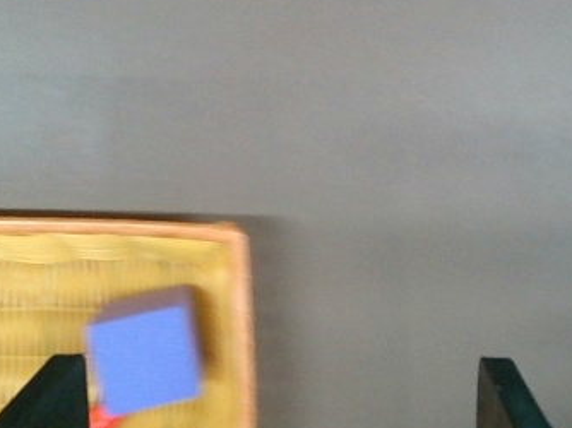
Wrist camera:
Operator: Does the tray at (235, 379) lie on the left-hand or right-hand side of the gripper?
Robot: left
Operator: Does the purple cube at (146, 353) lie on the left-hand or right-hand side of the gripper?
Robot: left
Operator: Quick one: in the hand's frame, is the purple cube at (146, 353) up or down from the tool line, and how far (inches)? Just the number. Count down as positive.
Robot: 3.5
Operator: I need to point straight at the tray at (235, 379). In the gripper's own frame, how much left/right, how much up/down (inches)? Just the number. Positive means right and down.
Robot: (-1.9, 4.4)
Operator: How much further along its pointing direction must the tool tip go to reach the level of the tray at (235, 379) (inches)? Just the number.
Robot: 10.1
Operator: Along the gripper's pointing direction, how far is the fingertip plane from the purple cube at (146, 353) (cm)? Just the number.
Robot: 24.4
